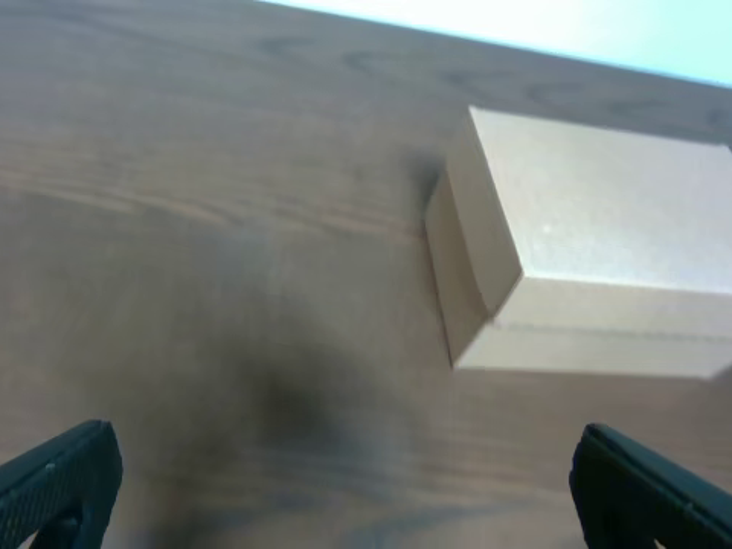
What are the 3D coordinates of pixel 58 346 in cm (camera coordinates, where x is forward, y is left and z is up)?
(26.3, 16.9, -4.0)

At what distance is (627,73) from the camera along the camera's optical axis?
2.087ft

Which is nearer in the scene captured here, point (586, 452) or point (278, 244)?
point (586, 452)

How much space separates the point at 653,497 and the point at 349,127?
1.330ft

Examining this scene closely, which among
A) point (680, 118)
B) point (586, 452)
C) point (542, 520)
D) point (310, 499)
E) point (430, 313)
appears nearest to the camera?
point (586, 452)

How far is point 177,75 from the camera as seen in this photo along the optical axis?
17.06 inches

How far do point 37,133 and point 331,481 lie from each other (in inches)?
12.78

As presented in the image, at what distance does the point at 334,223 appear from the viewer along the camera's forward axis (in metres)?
0.366

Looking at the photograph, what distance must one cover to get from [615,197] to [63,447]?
11.52 inches

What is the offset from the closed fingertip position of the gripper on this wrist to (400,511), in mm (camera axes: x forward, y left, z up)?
(159, -23, -88)

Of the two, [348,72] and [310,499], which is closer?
[310,499]

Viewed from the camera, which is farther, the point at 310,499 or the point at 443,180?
the point at 443,180

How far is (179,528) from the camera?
0.226 metres

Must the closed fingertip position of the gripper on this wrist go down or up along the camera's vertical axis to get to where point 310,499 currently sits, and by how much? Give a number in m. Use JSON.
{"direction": "down", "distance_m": 0.079}

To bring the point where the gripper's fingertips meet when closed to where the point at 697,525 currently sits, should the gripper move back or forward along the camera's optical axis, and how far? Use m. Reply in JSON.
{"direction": "back", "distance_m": 0.028}

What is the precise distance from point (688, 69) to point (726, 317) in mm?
531

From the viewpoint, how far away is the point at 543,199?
0.273m

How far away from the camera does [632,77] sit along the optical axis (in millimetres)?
636

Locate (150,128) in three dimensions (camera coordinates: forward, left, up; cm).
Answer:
(38.4, 17.2, 11.6)

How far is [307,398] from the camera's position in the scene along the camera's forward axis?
27.9 centimetres

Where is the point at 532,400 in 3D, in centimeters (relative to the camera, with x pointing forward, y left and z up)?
(31.2, -10.3, -7.8)

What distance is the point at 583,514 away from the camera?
0.095 metres

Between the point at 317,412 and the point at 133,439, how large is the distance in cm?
9.6

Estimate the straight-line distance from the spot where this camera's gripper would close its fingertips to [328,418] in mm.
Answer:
186

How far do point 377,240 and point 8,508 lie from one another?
0.309 metres

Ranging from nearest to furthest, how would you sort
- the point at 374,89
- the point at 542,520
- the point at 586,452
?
the point at 586,452 → the point at 542,520 → the point at 374,89

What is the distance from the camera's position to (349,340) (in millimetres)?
308
